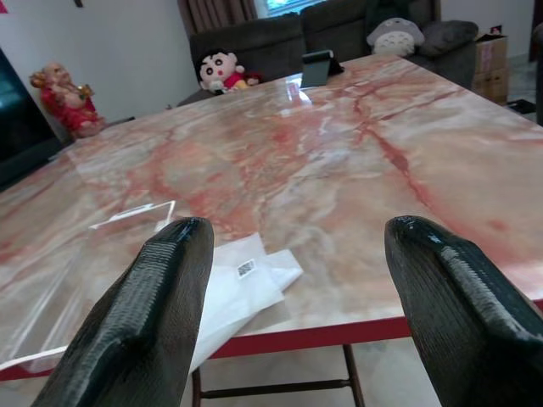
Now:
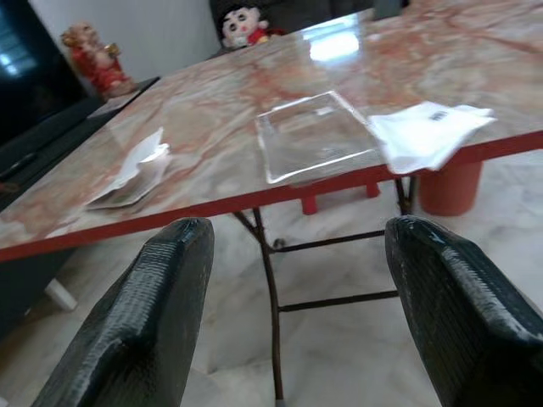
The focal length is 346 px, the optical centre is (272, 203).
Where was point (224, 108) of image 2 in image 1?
[98, 195]
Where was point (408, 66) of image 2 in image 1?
[281, 166]
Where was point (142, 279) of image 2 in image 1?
on the gripper
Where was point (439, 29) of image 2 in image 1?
[343, 112]
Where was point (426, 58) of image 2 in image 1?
[305, 156]
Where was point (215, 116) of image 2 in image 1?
[80, 207]
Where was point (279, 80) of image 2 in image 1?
[170, 162]
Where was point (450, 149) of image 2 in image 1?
[212, 343]
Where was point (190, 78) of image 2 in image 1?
[114, 140]
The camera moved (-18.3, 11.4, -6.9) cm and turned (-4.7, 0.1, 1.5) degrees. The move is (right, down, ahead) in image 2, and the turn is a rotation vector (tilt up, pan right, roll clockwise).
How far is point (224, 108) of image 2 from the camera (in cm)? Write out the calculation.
Same point in image 1: (98, 195)
Lens distortion: small
Without the rotation = (98, 195) rotated by (4.7, -0.1, -1.5) degrees = (96, 171)
Parallax in x = 96 - 224 = -128 px
Pixels from centre = 96 - 272 = -176 px
Depth = (focal length * move right - pixels from centre * move ahead) / parallax = (346 * (-18.3) - (-176) * (-6.9)) / (-128) = (-6331.8 - 1214.4) / (-128) = -7546.2 / (-128) = 59.0 cm
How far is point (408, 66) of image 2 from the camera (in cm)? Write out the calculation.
Same point in image 1: (281, 166)
Lens distortion: small
Without the rotation = (281, 166) rotated by (4.7, -0.1, -1.5) degrees = (279, 137)
Parallax in x = 279 - 408 = -129 px
Pixels from centre = 279 - 272 = 7 px
Depth = (focal length * move right - pixels from centre * move ahead) / parallax = (346 * (-18.3) - 7 * (-6.9)) / (-129) = (-6331.8 - (-48.3)) / (-129) = -6283.5 / (-129) = 48.7 cm
